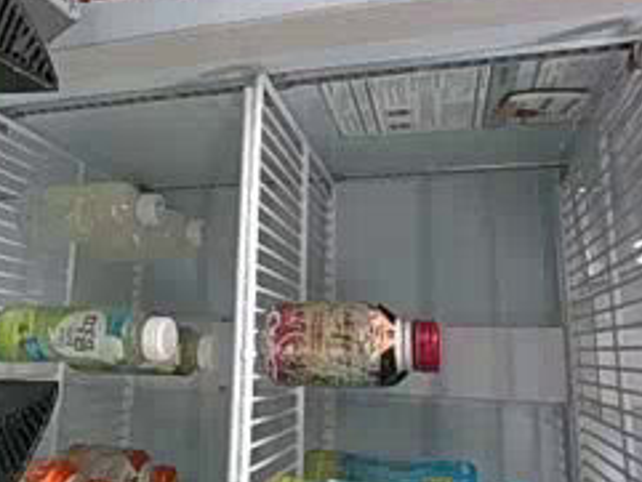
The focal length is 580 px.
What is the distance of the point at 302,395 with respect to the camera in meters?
0.568

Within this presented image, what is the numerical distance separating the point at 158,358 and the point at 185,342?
9.0cm

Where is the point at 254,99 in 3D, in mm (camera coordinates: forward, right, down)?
(456, -54, -112)

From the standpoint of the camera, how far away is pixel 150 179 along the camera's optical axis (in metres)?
0.775

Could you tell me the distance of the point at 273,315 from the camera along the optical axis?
0.451 m

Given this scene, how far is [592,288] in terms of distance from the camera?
59.5cm

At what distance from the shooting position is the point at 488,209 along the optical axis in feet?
2.435

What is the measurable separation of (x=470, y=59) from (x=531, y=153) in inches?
9.82

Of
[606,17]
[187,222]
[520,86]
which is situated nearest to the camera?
[606,17]

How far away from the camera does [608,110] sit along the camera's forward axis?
52.0 centimetres

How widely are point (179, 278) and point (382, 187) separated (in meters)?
0.309

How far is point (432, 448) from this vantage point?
2.341 ft

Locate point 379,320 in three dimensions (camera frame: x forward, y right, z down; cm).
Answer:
(43.4, 4.2, 5.9)

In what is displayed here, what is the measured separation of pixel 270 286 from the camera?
51.6 cm

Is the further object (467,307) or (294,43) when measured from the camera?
(467,307)

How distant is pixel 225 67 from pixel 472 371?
1.487 feet

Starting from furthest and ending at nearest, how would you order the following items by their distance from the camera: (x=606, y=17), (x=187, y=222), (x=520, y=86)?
(x=187, y=222) → (x=520, y=86) → (x=606, y=17)

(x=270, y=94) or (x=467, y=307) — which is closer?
(x=270, y=94)

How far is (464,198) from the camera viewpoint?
0.750m

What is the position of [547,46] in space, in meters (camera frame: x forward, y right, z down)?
(0.444, 0.166, -0.144)

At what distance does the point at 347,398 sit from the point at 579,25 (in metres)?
0.499

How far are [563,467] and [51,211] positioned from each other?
624 millimetres
